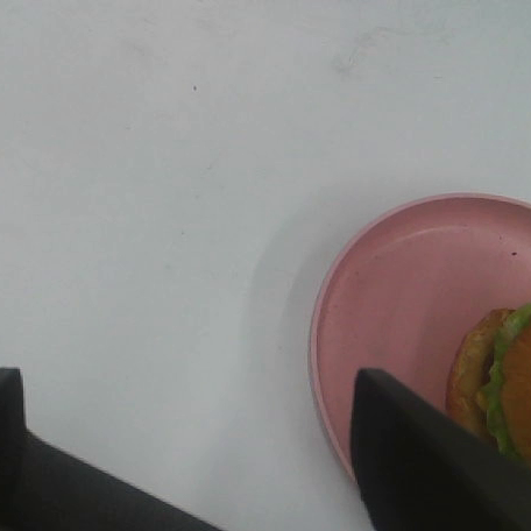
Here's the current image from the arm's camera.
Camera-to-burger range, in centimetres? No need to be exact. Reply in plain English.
Roughly 27 centimeters.
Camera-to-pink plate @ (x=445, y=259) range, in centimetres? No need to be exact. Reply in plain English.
Roughly 35 centimeters.
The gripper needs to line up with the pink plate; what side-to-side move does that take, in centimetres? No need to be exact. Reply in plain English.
It's 16 centimeters to the right.
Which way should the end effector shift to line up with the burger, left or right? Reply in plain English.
Hmm, right.
